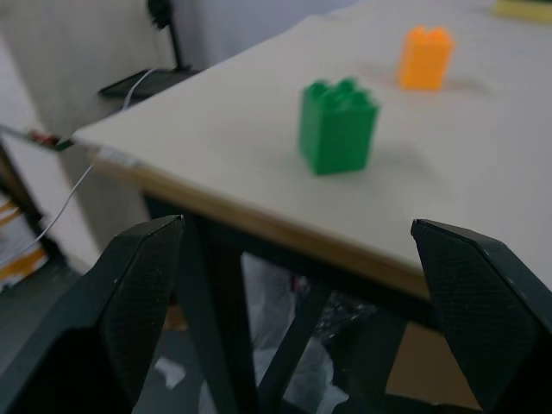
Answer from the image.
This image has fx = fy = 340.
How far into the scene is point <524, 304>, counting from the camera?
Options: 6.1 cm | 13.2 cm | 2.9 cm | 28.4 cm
6.1 cm
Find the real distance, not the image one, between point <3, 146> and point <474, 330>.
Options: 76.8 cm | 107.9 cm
107.9 cm
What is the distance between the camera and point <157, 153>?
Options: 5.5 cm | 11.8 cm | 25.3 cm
25.3 cm
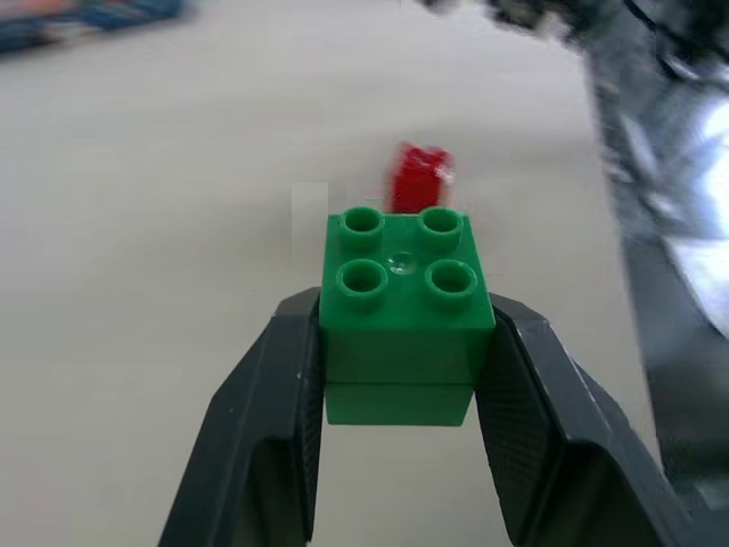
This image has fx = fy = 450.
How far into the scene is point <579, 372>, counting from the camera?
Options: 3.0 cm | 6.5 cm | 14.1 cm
6.5 cm
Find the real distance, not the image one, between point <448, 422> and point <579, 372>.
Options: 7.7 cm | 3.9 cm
3.9 cm
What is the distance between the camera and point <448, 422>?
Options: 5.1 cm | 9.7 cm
9.7 cm
